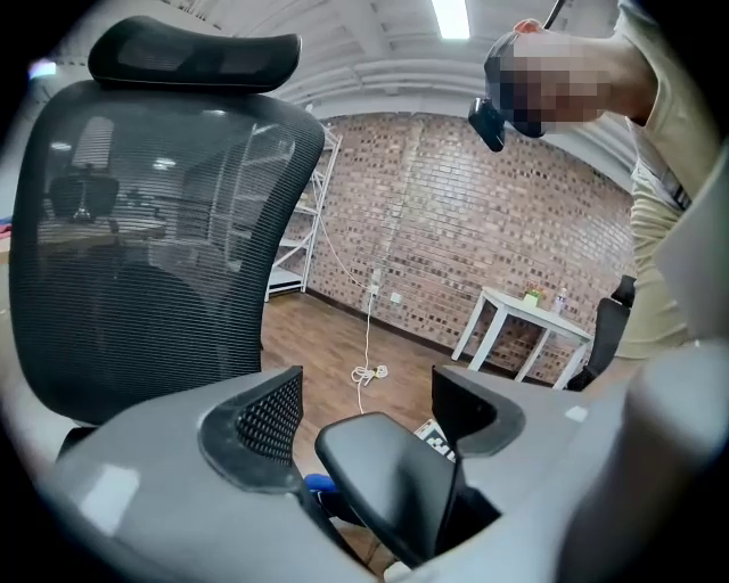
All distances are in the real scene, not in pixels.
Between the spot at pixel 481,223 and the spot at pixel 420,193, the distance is 62 centimetres.
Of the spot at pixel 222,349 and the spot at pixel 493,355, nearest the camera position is the spot at pixel 222,349.
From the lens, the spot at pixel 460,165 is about 127 centimetres away.
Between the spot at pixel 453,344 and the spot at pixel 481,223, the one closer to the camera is the spot at pixel 481,223.
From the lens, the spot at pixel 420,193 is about 146 centimetres away.
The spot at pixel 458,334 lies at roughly 149 centimetres from the camera.
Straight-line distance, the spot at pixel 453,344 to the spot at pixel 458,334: 11 centimetres.
